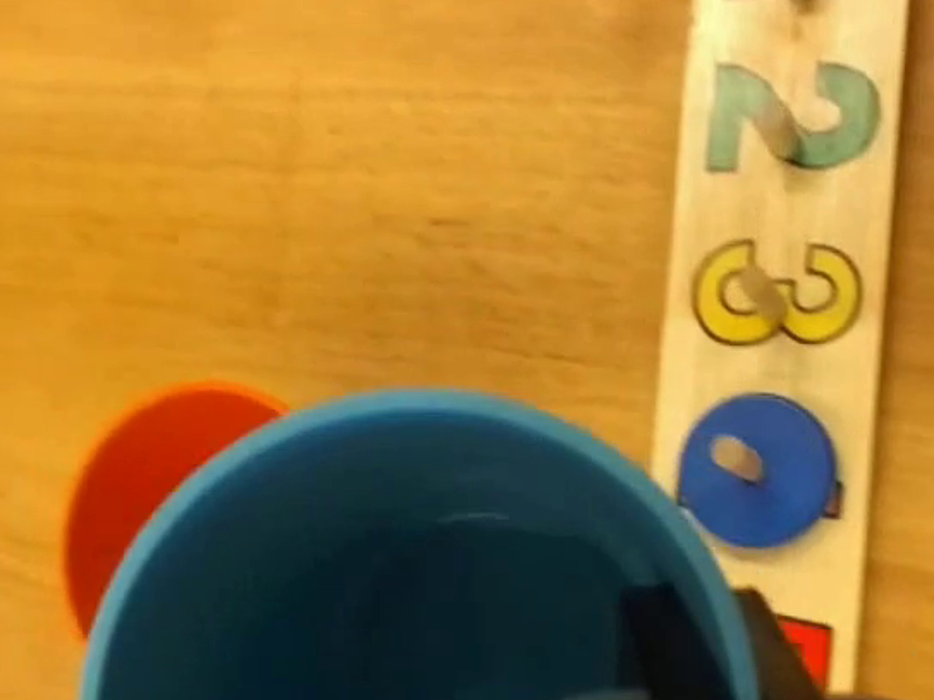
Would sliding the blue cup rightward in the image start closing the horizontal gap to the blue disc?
Yes
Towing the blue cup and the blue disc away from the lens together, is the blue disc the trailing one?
No
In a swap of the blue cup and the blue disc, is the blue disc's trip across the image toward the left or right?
Left
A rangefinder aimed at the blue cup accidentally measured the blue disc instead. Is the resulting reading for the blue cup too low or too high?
Too high
